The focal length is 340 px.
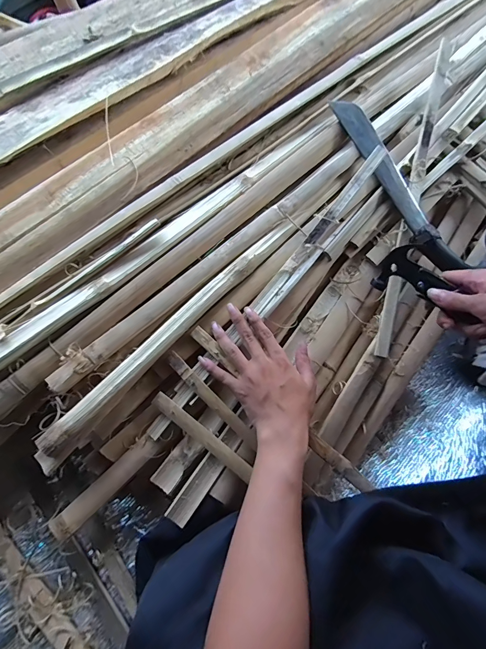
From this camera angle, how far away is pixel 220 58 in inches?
25.09

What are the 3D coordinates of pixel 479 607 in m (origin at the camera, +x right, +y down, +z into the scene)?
(0.195, 0.233, 0.279)

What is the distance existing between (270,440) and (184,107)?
1.700 ft

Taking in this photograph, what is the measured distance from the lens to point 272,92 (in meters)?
0.548

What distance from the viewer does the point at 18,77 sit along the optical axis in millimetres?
557

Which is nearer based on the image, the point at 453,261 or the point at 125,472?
the point at 125,472

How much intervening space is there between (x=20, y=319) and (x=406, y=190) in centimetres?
57.8

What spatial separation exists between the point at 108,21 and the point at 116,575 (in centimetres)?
89.6

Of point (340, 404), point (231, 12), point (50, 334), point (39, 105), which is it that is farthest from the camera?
point (231, 12)

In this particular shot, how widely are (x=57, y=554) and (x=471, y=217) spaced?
815 millimetres

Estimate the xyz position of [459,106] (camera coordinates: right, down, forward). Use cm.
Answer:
(35.5, -35.9, 55.6)

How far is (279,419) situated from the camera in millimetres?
396

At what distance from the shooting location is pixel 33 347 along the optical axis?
426 mm

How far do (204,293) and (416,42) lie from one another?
0.604 metres

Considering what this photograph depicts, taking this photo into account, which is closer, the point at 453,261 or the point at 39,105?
the point at 453,261

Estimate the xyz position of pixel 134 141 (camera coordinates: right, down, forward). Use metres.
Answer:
(-0.167, -0.280, 0.519)

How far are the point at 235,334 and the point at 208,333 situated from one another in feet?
0.122

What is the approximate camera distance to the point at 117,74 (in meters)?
0.567

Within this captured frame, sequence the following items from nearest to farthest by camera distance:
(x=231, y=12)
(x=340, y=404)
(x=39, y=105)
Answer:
(x=340, y=404), (x=39, y=105), (x=231, y=12)

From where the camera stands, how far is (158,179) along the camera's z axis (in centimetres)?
50.7

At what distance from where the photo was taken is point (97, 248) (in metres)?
0.493

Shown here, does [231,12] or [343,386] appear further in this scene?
[231,12]

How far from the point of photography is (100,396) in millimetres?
420
